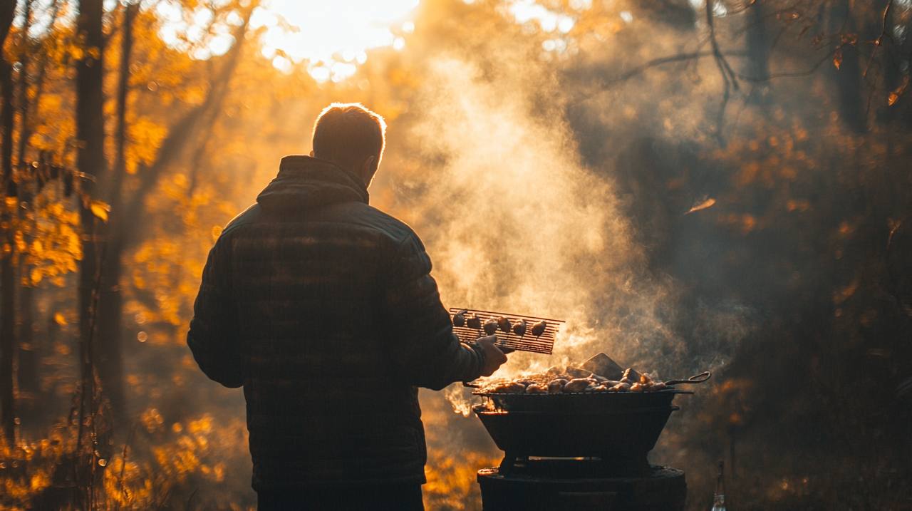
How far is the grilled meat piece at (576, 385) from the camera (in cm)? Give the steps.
Endpoints: (564, 385), (589, 385)
True span ~ 12.9 cm
Span in the image = 589 - 564 = 25 px
Focal length ~ 850 px
Depth = focal length * true span / span in the image = 850 * 12.9 / 25 = 438.6 cm
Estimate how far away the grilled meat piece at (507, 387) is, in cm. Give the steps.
Endpoints: (490, 389), (525, 388)
True span ~ 18.9 cm
Span in the image = sqrt((525 - 490)**2 + (389 - 388)**2) = 35 px
Depth = focal length * true span / span in the image = 850 * 18.9 / 35 = 459.0 cm
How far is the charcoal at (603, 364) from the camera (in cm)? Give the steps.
Endpoints: (587, 359), (623, 376)
True span ~ 22.9 cm
Span in the image = sqrt((623 - 587)**2 + (376 - 359)**2) = 40 px
Depth = focal length * true span / span in the image = 850 * 22.9 / 40 = 486.6 cm
